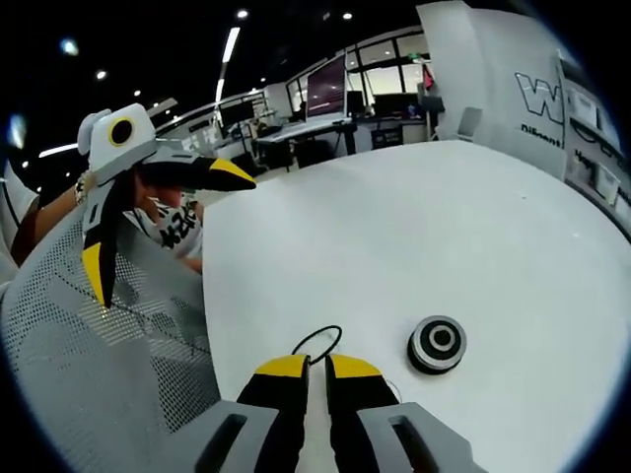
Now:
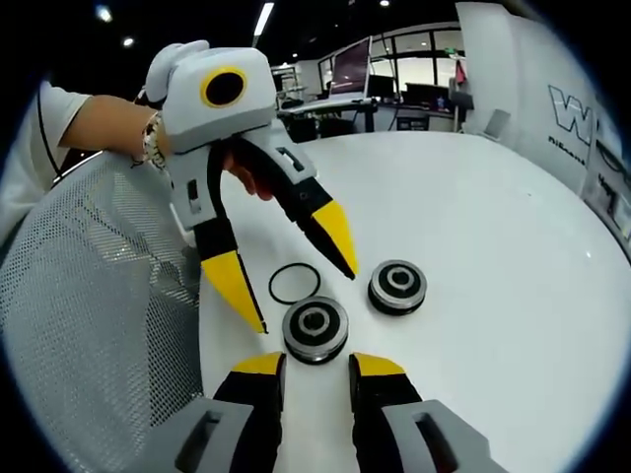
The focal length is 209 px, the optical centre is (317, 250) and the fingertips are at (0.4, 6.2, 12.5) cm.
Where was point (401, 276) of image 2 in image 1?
[443, 335]
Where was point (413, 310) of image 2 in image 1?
[453, 367]
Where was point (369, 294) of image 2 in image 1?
[408, 353]
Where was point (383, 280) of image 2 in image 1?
[425, 341]
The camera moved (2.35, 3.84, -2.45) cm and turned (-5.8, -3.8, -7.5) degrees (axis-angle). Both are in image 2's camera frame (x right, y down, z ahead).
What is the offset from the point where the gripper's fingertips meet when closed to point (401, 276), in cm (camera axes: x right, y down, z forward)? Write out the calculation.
Same point in image 1: (443, 335)
Lens distortion: too large to triangulate
Depth ≈ 14.1 cm
Right of the camera ≈ 6.0 cm
Down from the camera ≈ 1.9 cm
Offset = (right, down, depth) - fingertips = (6.0, 1.9, 14.1) - (0.4, 6.2, 12.5) = (5.6, -4.3, 1.6) cm
Would the fingertips close on that exact spot? no
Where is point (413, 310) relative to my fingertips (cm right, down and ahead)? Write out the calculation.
Same point in image 1: (453, 367)
Lens distortion: too large to triangulate
Depth ≈ 13.1 cm
Right of the camera ≈ 6.7 cm
Down from the camera ≈ 4.2 cm
Offset = (right, down, depth) - fingertips = (6.7, 4.2, 13.1) - (0.4, 6.2, 12.5) = (6.3, -2.0, 0.6) cm
Would the fingertips close on that exact spot? no
